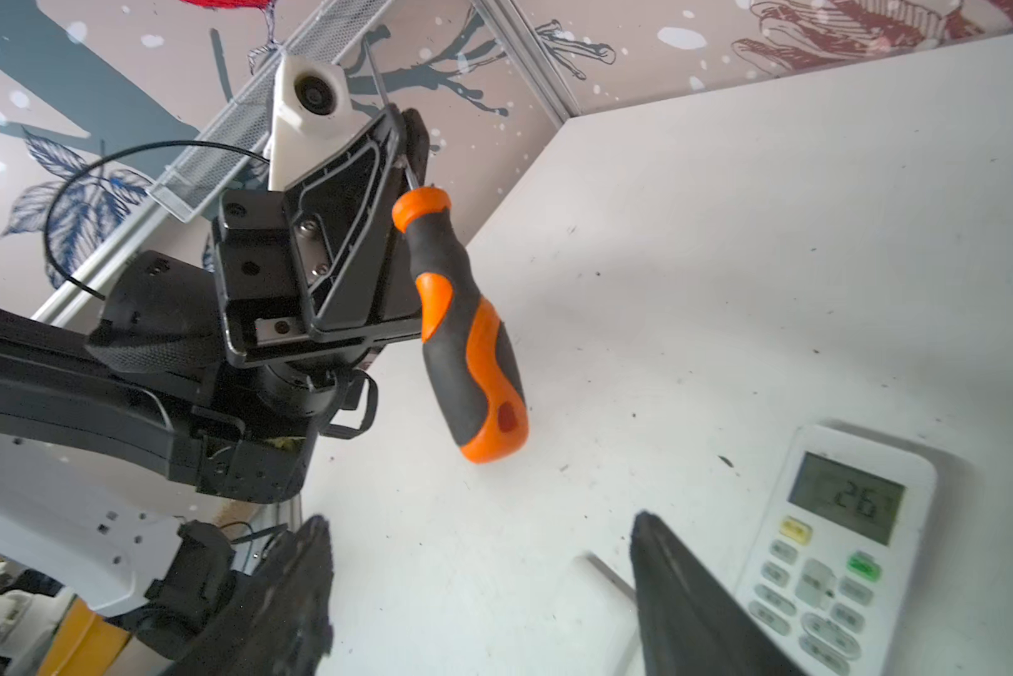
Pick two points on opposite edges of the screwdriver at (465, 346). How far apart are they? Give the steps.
Physical size: about 8.1 cm
Endpoints: (419, 184), (498, 458)
Apparent size = sqrt((498 - 419)^2 + (458 - 184)^2) = 285 px
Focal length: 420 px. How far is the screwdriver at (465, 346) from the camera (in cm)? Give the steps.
Depth = focal length * physical size / apparent size = 420 * 8.1 / 285 = 11.9 cm
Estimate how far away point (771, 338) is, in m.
0.280
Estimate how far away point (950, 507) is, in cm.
18.5
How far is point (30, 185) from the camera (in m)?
0.539
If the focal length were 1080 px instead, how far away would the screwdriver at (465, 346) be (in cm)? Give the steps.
Depth = focal length * physical size / apparent size = 1080 * 8.1 / 285 = 30.7 cm
